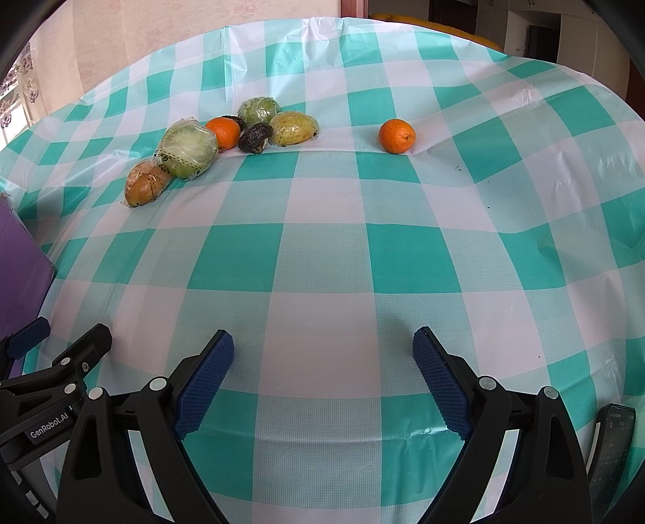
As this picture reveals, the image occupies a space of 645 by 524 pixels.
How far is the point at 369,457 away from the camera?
8.2 cm

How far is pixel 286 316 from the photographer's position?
0.420 feet

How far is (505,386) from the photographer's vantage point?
9.3cm

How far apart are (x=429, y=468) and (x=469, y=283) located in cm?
10.8

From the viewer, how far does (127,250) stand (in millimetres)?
163

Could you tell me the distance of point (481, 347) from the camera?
10.9 centimetres

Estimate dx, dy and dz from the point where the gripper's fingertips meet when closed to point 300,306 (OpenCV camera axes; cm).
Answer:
(-1.3, -1.6, 0.2)

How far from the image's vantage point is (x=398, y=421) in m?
0.09

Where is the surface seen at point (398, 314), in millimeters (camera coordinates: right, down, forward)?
(39, 24, 126)

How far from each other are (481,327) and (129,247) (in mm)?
264

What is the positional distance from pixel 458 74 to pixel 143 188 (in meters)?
0.40

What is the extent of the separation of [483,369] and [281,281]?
122 mm

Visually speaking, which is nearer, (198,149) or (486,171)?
(486,171)

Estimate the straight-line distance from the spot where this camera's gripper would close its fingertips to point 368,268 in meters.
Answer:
0.05

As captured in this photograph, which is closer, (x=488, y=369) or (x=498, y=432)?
(x=498, y=432)

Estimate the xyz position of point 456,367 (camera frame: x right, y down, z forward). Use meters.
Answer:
(0.047, 0.035, 0.075)

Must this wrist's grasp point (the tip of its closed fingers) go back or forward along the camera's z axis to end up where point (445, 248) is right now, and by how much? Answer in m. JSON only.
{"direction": "forward", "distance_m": 0.023}

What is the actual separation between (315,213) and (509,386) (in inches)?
6.59

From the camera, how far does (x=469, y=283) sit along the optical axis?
0.443 ft

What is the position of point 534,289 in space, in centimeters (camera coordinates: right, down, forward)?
(14.7, 1.4, 12.7)

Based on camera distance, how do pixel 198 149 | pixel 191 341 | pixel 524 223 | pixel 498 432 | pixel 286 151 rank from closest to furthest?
pixel 498 432, pixel 191 341, pixel 524 223, pixel 198 149, pixel 286 151

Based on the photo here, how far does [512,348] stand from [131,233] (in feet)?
0.99

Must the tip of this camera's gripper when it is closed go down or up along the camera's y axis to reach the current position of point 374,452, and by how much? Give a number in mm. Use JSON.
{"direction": "down", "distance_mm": 42}

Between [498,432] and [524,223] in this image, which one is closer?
[498,432]

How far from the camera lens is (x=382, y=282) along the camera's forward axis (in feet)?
0.45

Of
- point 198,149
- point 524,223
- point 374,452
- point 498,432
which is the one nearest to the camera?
point 498,432

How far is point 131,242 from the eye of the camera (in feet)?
0.56
